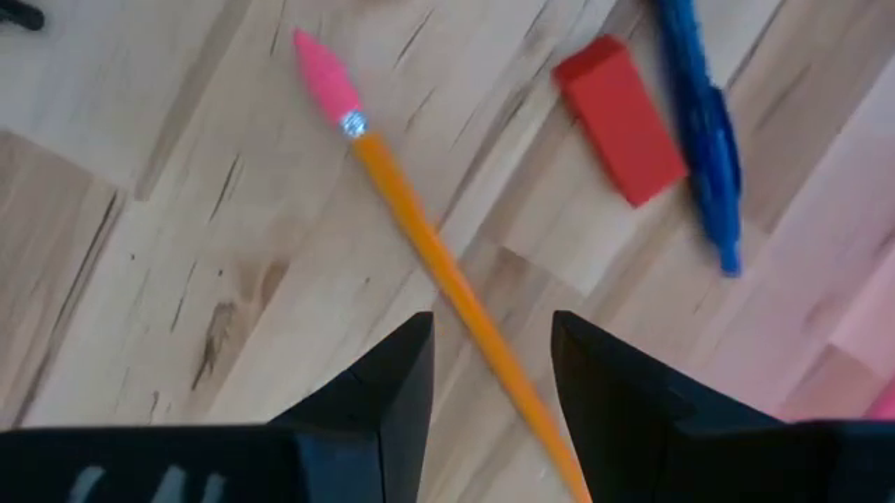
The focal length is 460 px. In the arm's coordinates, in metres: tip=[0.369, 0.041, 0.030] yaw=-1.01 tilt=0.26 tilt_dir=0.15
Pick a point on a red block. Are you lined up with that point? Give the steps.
Red block: pixel (623, 119)
Where the gripper would land: (478, 297)
Gap right in the image: about 0.043 m
Gap up in the image: about 0.054 m
Image right, in the arm's axes = (cos(yaw), sin(yaw)) = (cos(-1.01), sin(-1.01)) = (0.532, -0.847)
Image up, in the arm's axes = (-sin(yaw), cos(yaw)) = (0.847, 0.532)
Move = gap right * image right + gap up * image up = 0.043 * (0.532, -0.847) + 0.054 * (0.847, 0.532) = (0.069, -0.008) m
Target = tip + move = (0.369, 0.041) + (0.069, -0.008) = (0.438, 0.033) m
Distance to move = sqrt(0.069^2 + (-0.008)^2) = 0.069 m
Lined up (within 0.02 m)? 0.069 >= 0.02, so no
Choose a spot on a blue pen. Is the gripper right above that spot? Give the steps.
Blue pen: pixel (701, 126)
Where the gripper would land: (478, 297)
Gap right in the image: about 0.069 m
Gap up in the image: about 0.053 m
Image right, in the arm's axes = (cos(yaw), sin(yaw)) = (cos(-1.01), sin(-1.01)) = (0.532, -0.847)
Image up, in the arm's axes = (-sin(yaw), cos(yaw)) = (0.847, 0.532)
Move = gap right * image right + gap up * image up = 0.069 * (0.532, -0.847) + 0.053 * (0.847, 0.532) = (0.082, -0.030) m
Target = tip + move = (0.369, 0.041) + (0.082, -0.030) = (0.451, 0.011) m
Distance to move = sqrt(0.082^2 + (-0.030)^2) = 0.087 m
Lined up (within 0.02 m)? 0.087 >= 0.02, so no
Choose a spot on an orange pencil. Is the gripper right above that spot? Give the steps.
Orange pencil: pixel (420, 236)
Where the gripper would land: (478, 297)
Gap right in the image: about -0.018 m
Gap up in the image: about 0.020 m
Image right, in the arm's axes = (cos(yaw), sin(yaw)) = (cos(-1.01), sin(-1.01)) = (0.532, -0.847)
Image up, in the arm's axes = (-sin(yaw), cos(yaw)) = (0.847, 0.532)
Move = gap right * image right + gap up * image up = -0.018 * (0.532, -0.847) + 0.020 * (0.847, 0.532) = (0.007, 0.026) m
Target = tip + move = (0.369, 0.041) + (0.007, 0.026) = (0.376, 0.067) m
Distance to move = sqrt(0.007^2 + 0.026^2) = 0.027 m
Lined up (within 0.02 m)? 0.027 >= 0.02, so no
